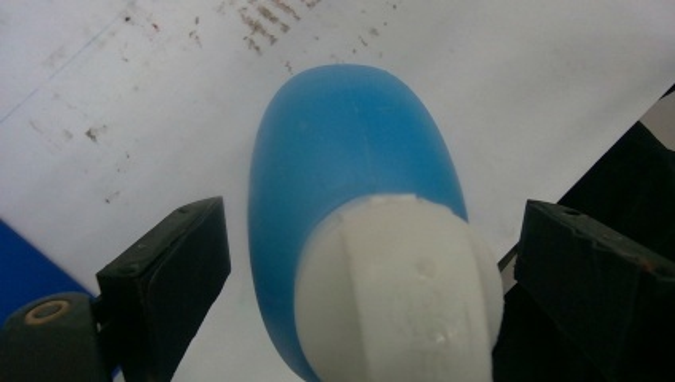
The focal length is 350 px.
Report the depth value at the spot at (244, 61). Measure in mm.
Approximately 227mm.
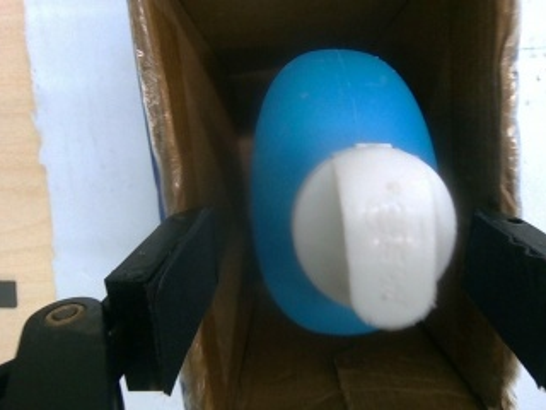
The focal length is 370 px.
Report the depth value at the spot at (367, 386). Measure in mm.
Approximately 130mm.
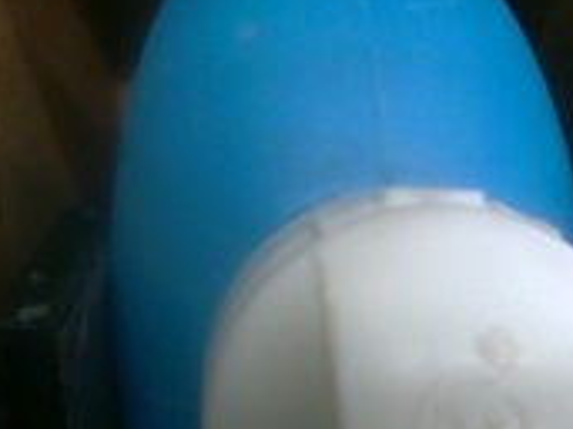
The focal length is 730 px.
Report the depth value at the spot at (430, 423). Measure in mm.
Approximately 53mm.
